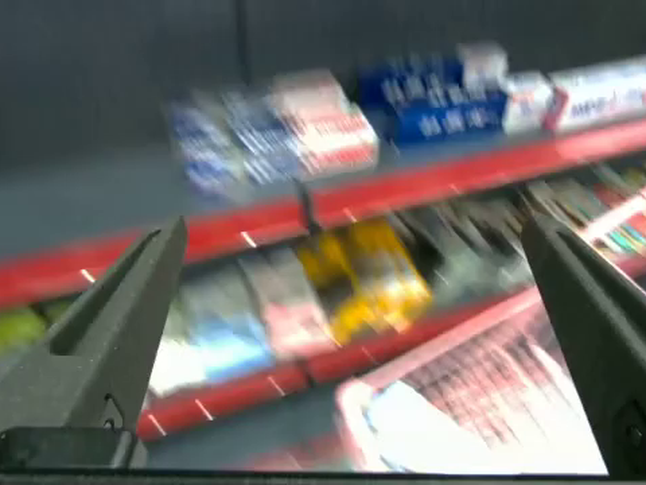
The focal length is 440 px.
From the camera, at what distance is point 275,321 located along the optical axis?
32.04 inches

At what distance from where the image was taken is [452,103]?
21.34 inches

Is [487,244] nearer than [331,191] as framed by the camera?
No

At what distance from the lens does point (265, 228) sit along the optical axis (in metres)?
0.50

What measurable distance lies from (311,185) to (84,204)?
0.845 ft

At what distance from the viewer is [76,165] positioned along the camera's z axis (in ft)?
1.77

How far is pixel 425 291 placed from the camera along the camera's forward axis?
2.768ft

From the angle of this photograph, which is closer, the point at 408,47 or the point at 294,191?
the point at 294,191

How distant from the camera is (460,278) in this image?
0.88m

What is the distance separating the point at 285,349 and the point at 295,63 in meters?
0.48

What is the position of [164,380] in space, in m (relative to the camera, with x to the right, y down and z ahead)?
(-0.279, 0.244, 0.769)

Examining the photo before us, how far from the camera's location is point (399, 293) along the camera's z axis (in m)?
0.84

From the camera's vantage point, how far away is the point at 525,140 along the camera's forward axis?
1.911 ft

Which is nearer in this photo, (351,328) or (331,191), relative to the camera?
(331,191)

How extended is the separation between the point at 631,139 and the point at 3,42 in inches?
33.90

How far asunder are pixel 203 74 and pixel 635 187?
1131 mm

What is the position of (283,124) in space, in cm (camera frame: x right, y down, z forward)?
(-4.8, -14.1, 53.1)
